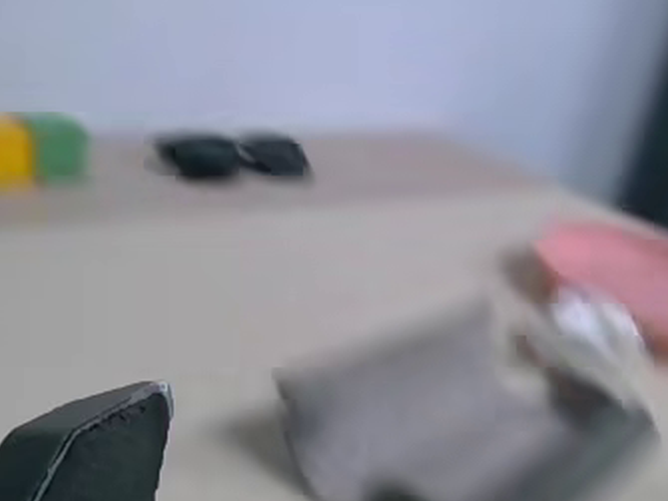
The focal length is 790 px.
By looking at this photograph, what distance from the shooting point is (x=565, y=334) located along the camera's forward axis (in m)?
0.422

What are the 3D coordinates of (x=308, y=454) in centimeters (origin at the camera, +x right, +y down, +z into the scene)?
(-1.0, 8.1, 30.6)

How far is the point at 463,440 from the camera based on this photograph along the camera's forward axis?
0.358 metres

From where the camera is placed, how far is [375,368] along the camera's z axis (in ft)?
1.110

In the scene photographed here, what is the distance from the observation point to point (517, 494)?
0.881ft

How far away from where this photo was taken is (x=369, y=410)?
1.102ft

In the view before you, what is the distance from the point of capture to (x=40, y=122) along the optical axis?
57.6 centimetres

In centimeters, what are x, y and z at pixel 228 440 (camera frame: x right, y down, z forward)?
(-4.4, 7.9, 32.2)

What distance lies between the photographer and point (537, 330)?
0.440 meters

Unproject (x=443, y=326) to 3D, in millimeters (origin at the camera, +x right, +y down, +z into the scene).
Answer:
(52, 37, 374)

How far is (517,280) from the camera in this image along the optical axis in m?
0.572

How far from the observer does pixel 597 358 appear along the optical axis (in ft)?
1.386
